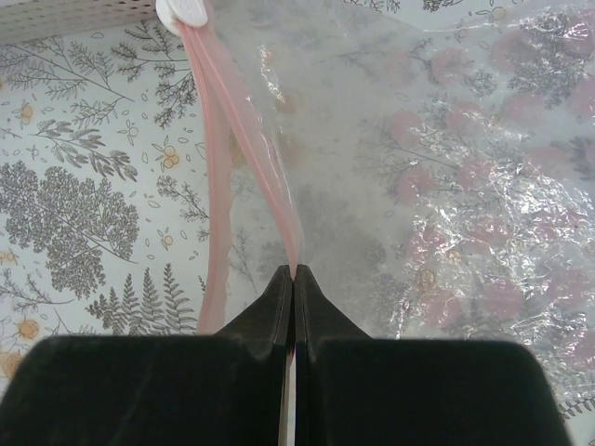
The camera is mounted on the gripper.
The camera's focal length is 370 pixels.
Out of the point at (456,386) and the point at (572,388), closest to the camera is the point at (456,386).
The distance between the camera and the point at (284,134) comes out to 0.277 meters.
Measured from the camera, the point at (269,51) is 0.277 meters away.
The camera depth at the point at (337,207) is 0.271 meters.
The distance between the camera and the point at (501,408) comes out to 0.030 meters.
